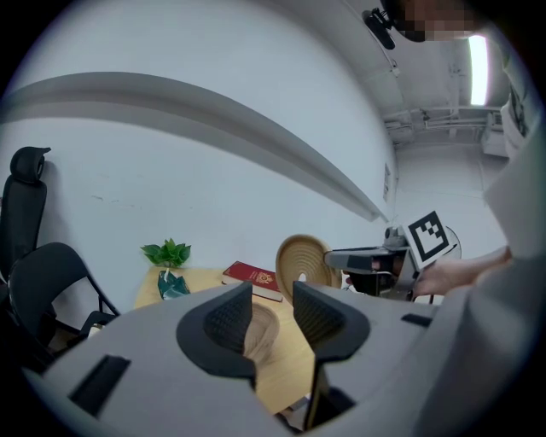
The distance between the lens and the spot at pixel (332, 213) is 1.09 metres.
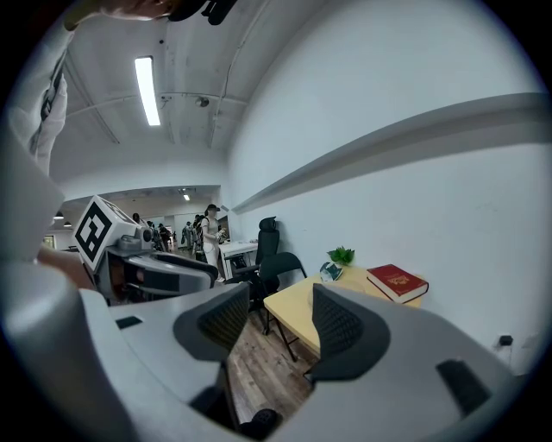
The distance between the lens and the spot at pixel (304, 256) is 1.26 metres.
